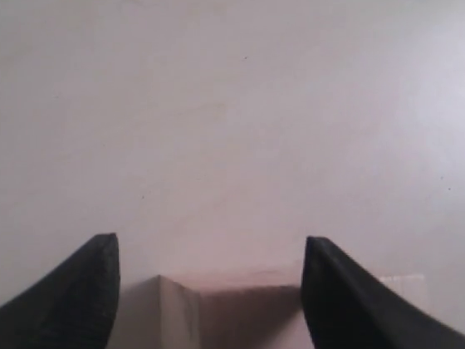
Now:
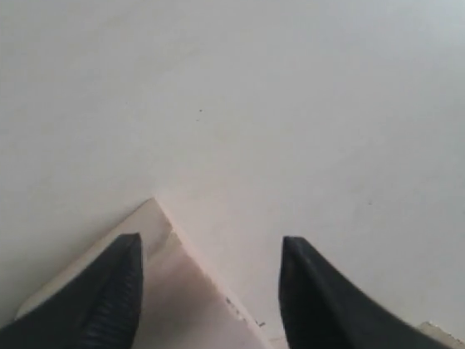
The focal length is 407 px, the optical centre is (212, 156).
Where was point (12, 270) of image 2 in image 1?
out of view
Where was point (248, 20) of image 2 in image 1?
[292, 224]
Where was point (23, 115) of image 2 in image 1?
hidden
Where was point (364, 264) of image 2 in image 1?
out of view
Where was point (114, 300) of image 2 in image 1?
on the gripper
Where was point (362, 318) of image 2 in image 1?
on the gripper
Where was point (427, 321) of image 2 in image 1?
out of view
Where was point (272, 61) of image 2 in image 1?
hidden
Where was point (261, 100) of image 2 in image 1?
hidden
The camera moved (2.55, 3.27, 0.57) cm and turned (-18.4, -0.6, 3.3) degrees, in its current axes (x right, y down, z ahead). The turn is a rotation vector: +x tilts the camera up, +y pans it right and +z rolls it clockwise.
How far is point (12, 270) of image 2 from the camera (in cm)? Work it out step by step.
Match in image 1: out of view, so can't triangulate
Estimated depth ≈ 19.2 cm
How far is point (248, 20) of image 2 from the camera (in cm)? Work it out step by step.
Match in image 1: (292, 224)
Lens distortion: small
Without the rotation = (292, 224) rotated by (18.4, 0.6, -3.3) degrees = (296, 87)
Shift in y = 87 − 20 = 67 px
Pixels from centre = 87 − 156 = -69 px
Depth = (focal length × move down − pixels from centre × move ahead) / shift = (407 × 3.27 − (-69) × 0.57) / 67 = (1330.89 − (-39.33)) / 67 = 1370.22 / 67 = 20.5 cm
